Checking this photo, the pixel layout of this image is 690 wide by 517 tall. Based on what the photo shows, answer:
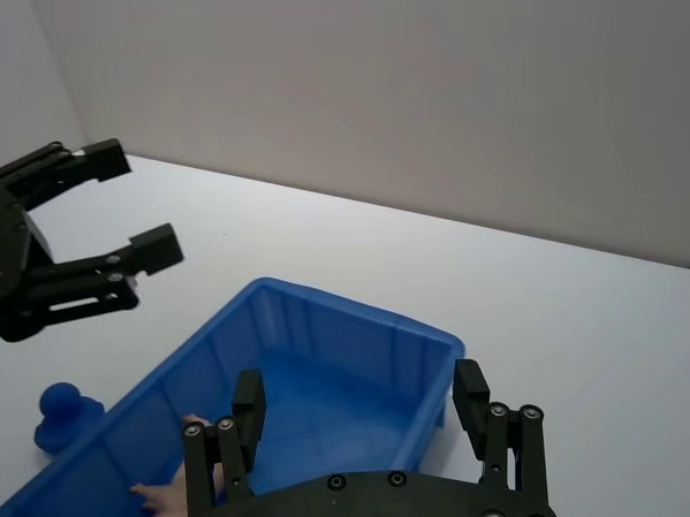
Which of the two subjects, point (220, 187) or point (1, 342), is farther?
point (220, 187)

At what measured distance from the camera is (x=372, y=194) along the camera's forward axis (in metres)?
0.604

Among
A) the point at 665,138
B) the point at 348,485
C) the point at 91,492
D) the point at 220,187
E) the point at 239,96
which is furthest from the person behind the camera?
the point at 220,187

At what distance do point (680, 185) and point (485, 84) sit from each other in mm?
208

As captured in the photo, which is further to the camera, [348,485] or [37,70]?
[37,70]

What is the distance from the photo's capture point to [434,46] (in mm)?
465

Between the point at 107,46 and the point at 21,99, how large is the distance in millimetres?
177

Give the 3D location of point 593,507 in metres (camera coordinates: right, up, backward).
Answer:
(0.158, -0.158, -0.283)

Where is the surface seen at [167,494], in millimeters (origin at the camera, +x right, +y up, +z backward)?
(-107, -142, -270)

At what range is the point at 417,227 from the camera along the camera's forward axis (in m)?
0.548

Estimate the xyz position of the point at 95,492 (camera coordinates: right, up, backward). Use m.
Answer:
(-0.151, -0.141, -0.271)

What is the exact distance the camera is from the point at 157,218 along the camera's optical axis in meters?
0.610

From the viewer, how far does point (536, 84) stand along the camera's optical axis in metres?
0.438

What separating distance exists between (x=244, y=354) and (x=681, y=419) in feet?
1.090

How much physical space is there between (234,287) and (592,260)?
0.381 m

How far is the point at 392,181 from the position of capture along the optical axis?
578 millimetres

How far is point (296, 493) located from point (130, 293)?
12.3cm

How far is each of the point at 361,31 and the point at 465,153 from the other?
0.176 m

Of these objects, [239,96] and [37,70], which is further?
[37,70]

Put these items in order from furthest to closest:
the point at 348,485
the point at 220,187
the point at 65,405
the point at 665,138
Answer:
the point at 220,187 > the point at 665,138 > the point at 65,405 > the point at 348,485

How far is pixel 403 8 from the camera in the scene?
1.507 feet

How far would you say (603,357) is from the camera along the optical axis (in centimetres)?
37.6

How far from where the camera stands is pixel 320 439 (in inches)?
12.95
